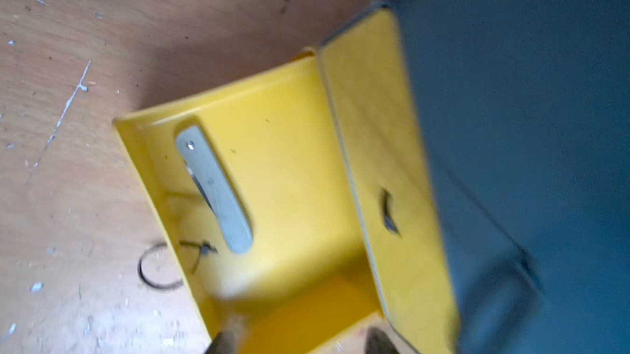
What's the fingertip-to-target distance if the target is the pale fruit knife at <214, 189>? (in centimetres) 16.6 centimetres
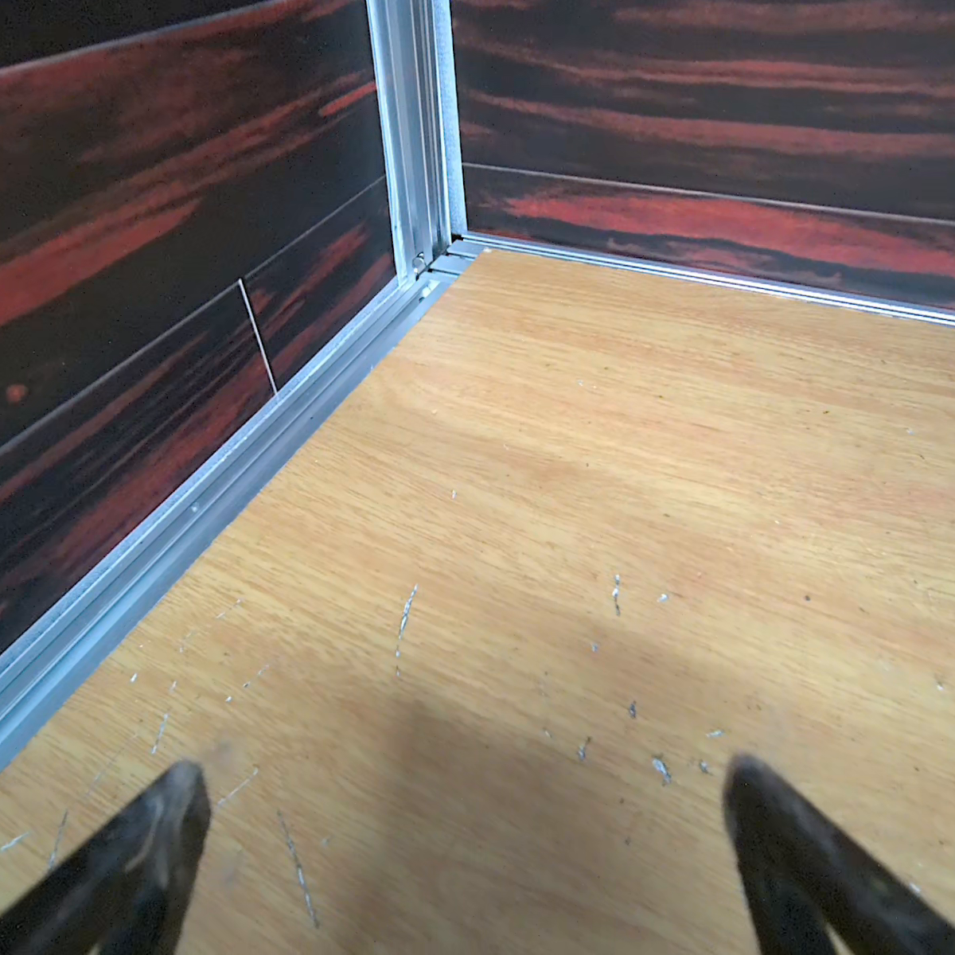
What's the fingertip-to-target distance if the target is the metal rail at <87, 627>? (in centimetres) 23.4 centimetres
